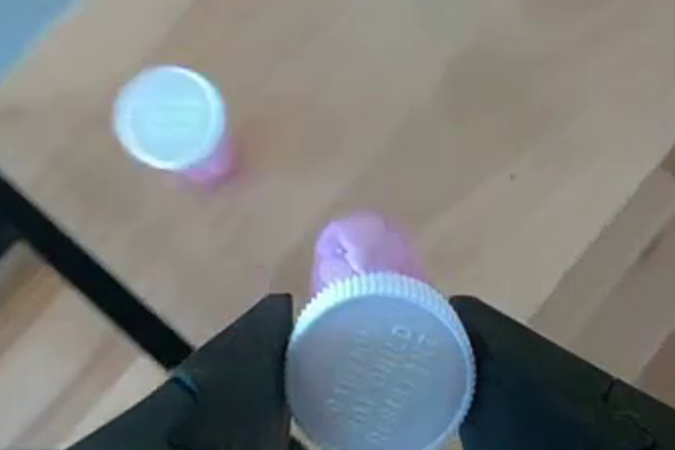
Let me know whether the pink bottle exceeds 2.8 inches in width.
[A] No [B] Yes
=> [A]
